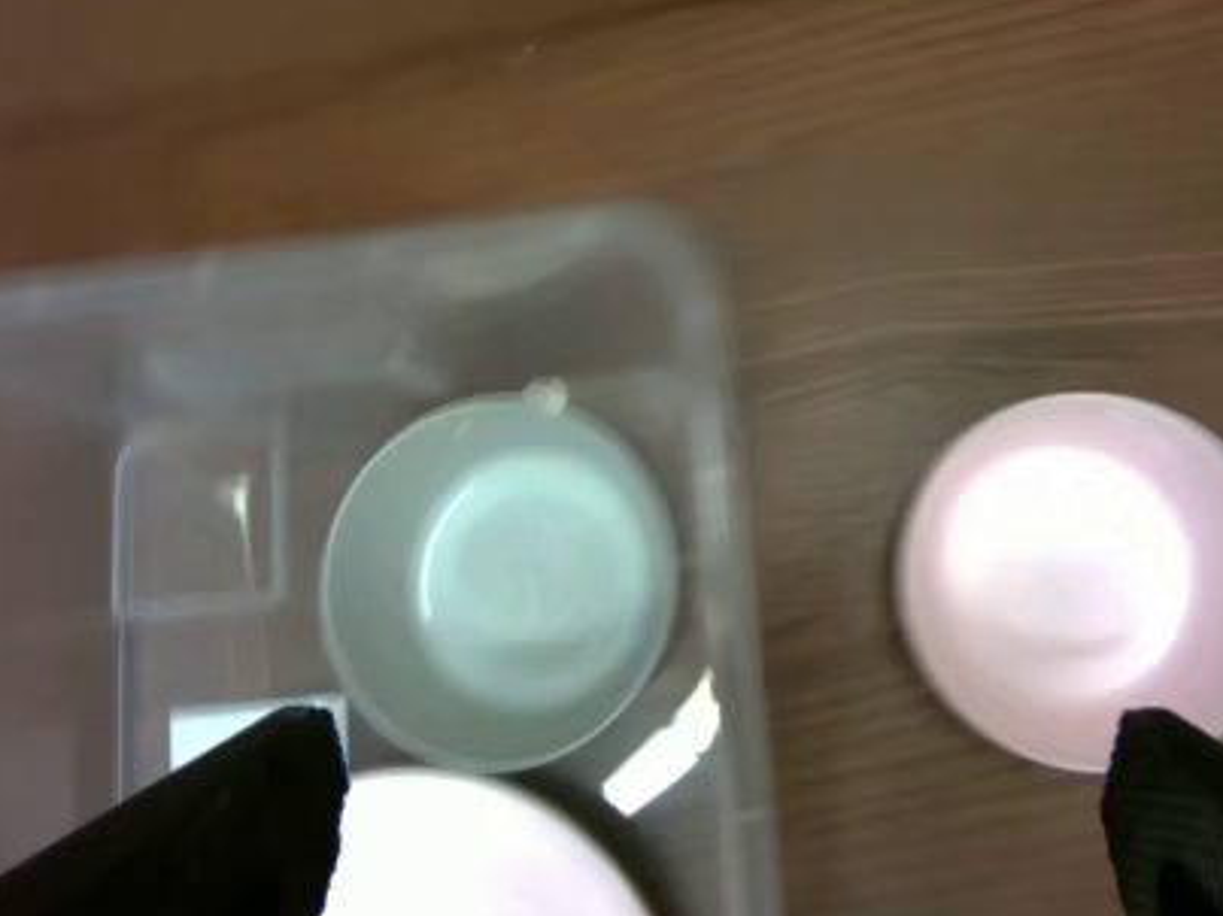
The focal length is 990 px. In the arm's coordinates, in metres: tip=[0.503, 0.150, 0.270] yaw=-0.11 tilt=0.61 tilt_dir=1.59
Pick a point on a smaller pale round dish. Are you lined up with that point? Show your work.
Smaller pale round dish: pixel (1090, 550)
Going straight down, the gripper lands at: (777, 629)
Error right in the image ≈ 0.115 m
Error up in the image ≈ 0.030 m
Image right, in the arm's axes = (cos(yaw), sin(yaw)) = (cos(-0.11), sin(-0.11)) = (0.994, -0.110)
Image up, in the arm's axes = (-sin(yaw), cos(yaw)) = (0.110, 0.994)
Move = error right × image right + error up × image up = 0.115 × (0.994, -0.110) + 0.030 × (0.110, 0.994) = (0.118, 0.017) m
Target = tip + move = (0.503, 0.150) + (0.118, 0.017) = (0.621, 0.167) m
Length of the move = √(0.118² + 0.017²) = 0.119 m
Lined up (within 0.02 m)? 0.119 ≥ 0.02, so no
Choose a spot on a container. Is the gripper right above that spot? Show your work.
Container: pixel (59, 450)
Going straight down, the gripper lands at: (777, 629)
Error right in the image ≈ -0.299 m
Error up in the image ≈ 0.070 m
Image right, in the arm's axes = (cos(yaw), sin(yaw)) = (cos(-0.11), sin(-0.11)) = (0.994, -0.110)
Image up, in the arm's axes = (-sin(yaw), cos(yaw)) = (0.110, 0.994)
Move = error right × image right + error up × image up = -0.299 × (0.994, -0.110) + 0.070 × (0.110, 0.994) = (-0.290, 0.102) m
Target = tip + move = (0.503, 0.150) + (-0.290, 0.102) = (0.213, 0.252) m
Length of the move = √((-0.290)² + 0.102²) = 0.307 m
Lined up (within 0.02 m)? 0.307 ≥ 0.02, so no
